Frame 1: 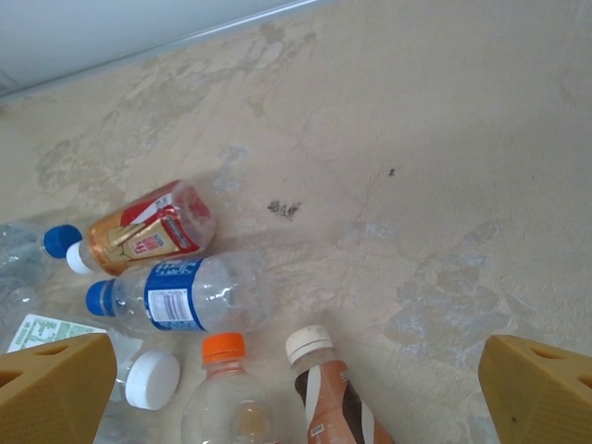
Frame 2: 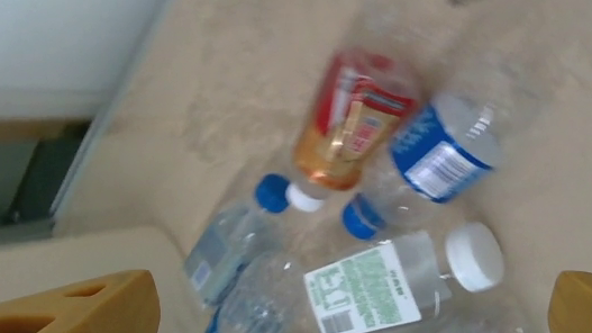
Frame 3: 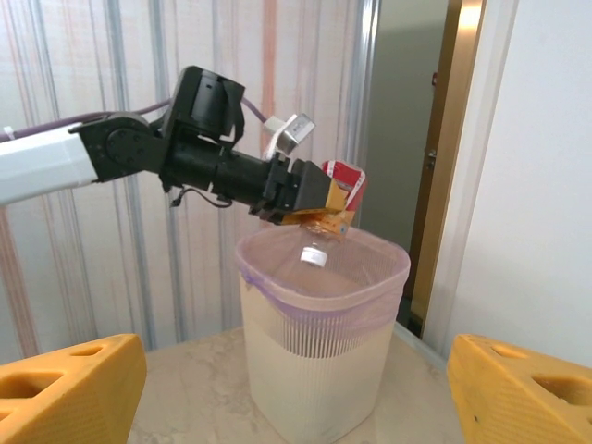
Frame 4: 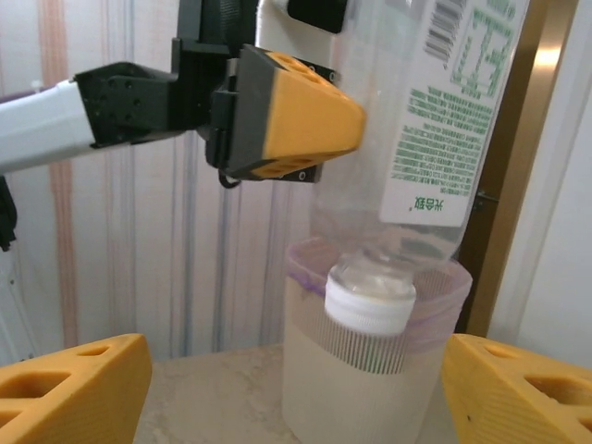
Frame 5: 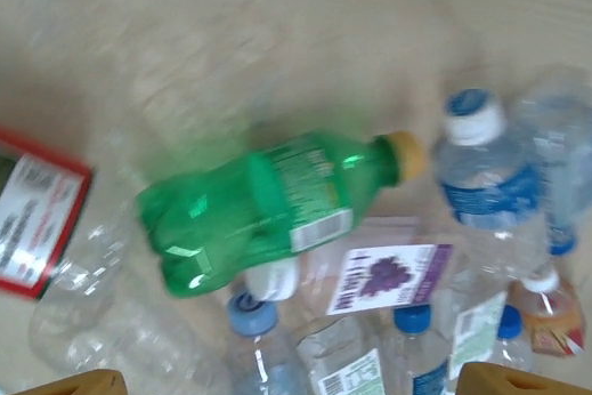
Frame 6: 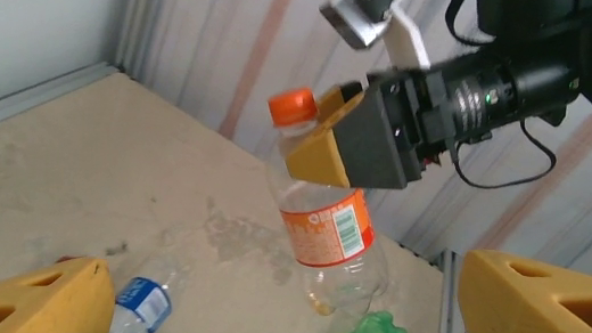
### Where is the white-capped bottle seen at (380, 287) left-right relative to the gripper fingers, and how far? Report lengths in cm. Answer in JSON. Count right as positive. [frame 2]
{"right_cm": 1.8}

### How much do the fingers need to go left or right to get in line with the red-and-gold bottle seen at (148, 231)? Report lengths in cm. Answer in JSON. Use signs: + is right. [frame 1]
{"right_cm": -12.0}

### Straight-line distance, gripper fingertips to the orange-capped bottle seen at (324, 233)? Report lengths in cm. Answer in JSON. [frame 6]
{"result_cm": 20.1}

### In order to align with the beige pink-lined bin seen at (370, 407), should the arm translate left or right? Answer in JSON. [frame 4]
{"result": "right"}

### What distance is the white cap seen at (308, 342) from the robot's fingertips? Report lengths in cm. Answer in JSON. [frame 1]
{"result_cm": 15.8}

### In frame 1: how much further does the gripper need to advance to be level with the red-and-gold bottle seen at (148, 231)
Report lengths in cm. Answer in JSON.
{"result_cm": 18.8}

